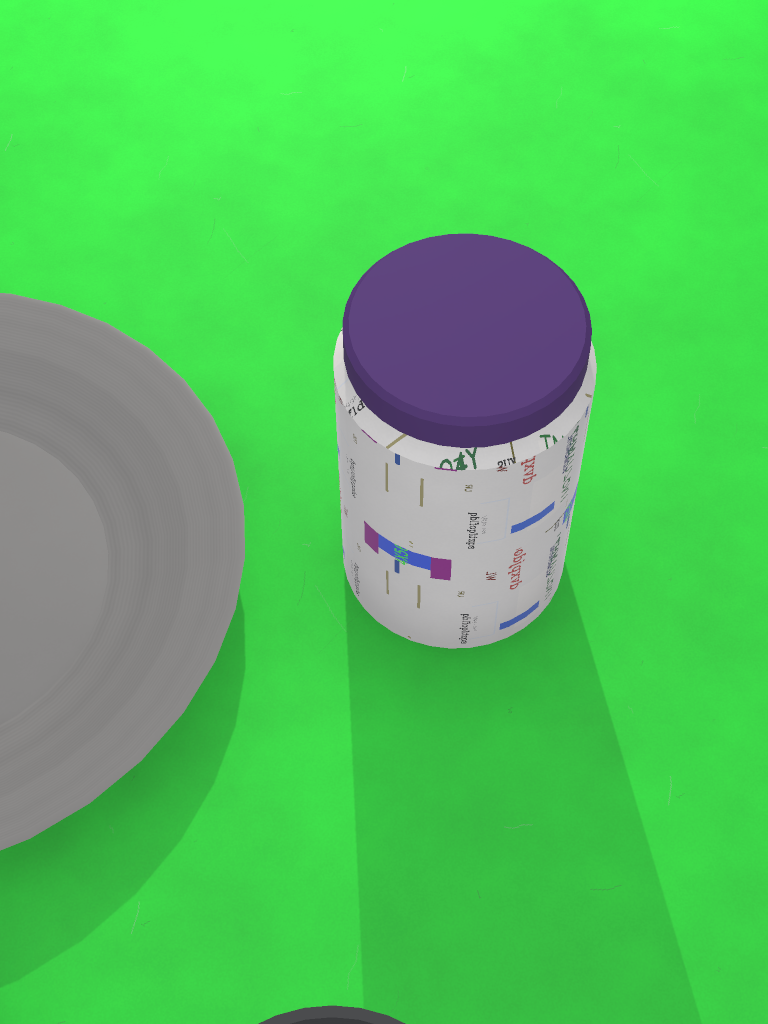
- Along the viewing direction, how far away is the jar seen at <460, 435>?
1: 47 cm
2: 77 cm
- 1: 47 cm
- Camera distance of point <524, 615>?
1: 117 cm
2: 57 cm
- 2: 57 cm
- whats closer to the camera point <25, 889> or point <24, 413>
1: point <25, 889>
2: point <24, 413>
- 1: point <25, 889>
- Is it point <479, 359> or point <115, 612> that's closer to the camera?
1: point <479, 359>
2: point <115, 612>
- 1: point <479, 359>
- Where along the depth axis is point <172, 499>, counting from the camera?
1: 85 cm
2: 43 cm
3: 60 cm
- 3: 60 cm
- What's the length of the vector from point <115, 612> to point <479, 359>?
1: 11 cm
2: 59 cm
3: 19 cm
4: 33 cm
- 3: 19 cm
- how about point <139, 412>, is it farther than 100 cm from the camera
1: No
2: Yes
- 1: No
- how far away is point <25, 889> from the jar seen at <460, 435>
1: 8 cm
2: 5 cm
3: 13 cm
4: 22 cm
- 4: 22 cm
